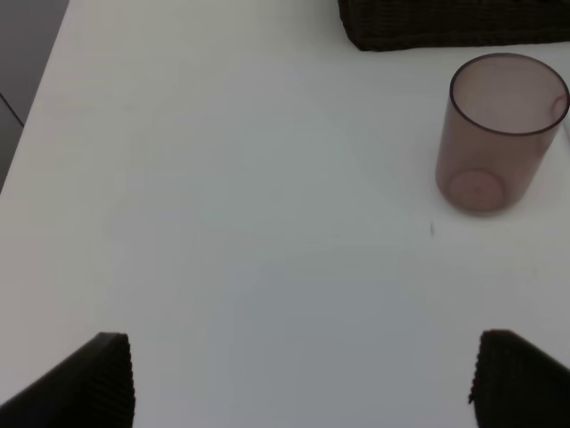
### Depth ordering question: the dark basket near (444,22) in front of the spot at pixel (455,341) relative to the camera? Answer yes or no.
No

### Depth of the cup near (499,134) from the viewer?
31.6 centimetres

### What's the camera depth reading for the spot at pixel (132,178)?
43.4 centimetres

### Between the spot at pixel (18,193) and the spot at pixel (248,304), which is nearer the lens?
The spot at pixel (248,304)

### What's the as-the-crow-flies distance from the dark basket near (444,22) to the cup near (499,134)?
19.1 centimetres

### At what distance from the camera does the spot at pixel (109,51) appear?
51.7 centimetres

